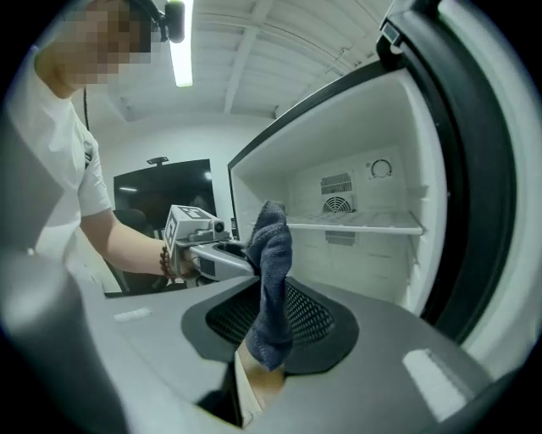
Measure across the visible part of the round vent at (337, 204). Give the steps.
True size ≈ 6.9 cm
Endpoints: (324, 204), (350, 204)
Size in pixels = 350 - 324 = 26 px
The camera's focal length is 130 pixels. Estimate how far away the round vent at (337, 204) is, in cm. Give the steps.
Distance = focal length × true size / size in pixels = 130 × 6.9 / 26 = 34.5 cm
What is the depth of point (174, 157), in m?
1.457
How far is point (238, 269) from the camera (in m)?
0.127
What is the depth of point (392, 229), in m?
0.120
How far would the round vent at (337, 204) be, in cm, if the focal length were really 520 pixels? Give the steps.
Distance = focal length × true size / size in pixels = 520 × 6.9 / 26 = 138.0 cm
